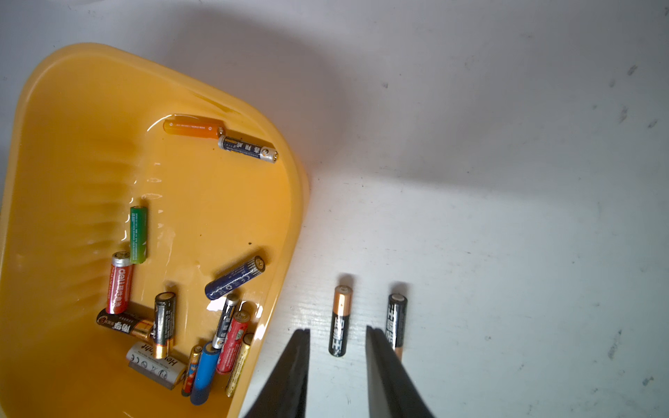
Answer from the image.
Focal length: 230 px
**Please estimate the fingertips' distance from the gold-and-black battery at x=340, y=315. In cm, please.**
7.9

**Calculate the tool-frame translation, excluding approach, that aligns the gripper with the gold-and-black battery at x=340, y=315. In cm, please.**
right 0.4, down 5.4

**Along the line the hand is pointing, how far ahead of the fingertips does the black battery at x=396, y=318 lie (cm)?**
5.4

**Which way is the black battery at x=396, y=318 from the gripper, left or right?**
right

